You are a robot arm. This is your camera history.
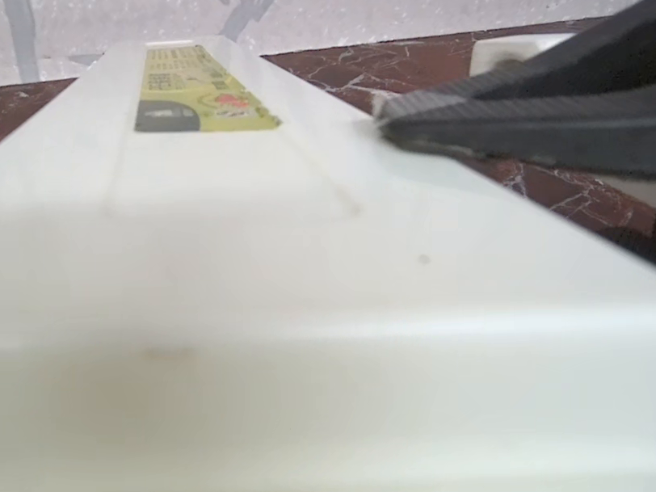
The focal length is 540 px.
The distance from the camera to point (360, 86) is 50.4 cm.
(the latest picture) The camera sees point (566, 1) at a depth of 67.6 cm.
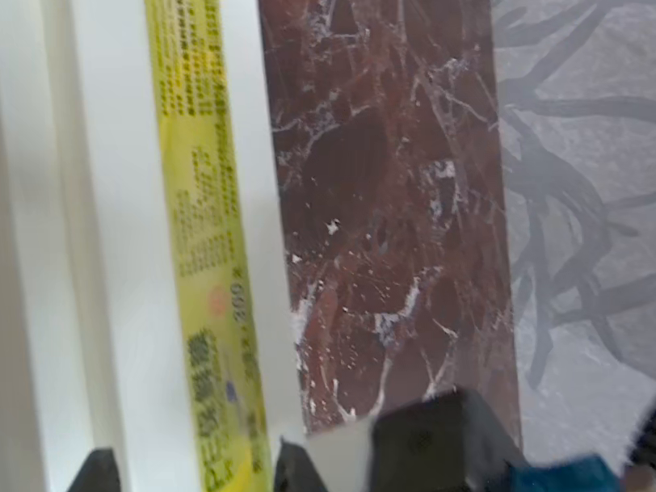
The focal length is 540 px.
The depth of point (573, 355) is 79.2 cm.
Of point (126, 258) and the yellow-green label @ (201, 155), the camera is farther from the yellow-green label @ (201, 155).
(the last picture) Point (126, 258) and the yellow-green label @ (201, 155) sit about 3.8 cm from each other.
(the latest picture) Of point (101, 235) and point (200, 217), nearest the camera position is point (101, 235).
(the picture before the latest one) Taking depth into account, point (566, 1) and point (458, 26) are 13.1 cm apart.
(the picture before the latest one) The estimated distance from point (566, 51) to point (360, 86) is 41.2 cm.
